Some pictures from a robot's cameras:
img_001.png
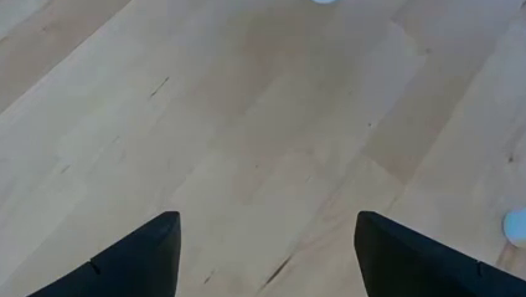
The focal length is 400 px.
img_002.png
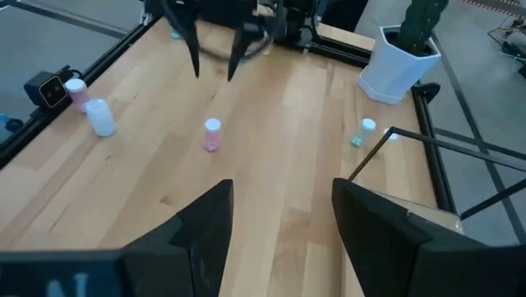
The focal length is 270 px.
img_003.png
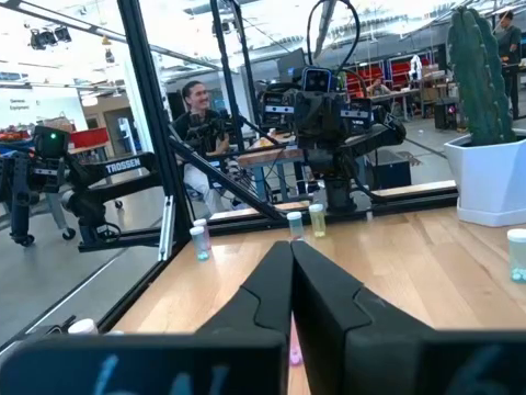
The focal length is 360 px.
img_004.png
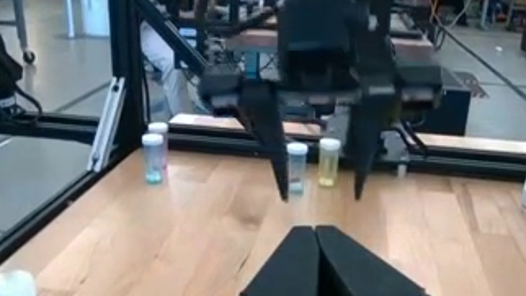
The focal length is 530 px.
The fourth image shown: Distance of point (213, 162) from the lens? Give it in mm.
about 782 millimetres
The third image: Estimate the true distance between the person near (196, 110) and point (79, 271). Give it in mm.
about 1841 millimetres
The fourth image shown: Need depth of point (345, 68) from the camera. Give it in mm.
about 383 millimetres
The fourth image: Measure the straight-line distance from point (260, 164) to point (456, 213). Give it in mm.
about 281 millimetres
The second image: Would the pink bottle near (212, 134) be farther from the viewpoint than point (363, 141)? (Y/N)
N
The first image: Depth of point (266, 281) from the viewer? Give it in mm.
about 293 millimetres
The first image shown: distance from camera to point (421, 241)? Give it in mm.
about 87 millimetres
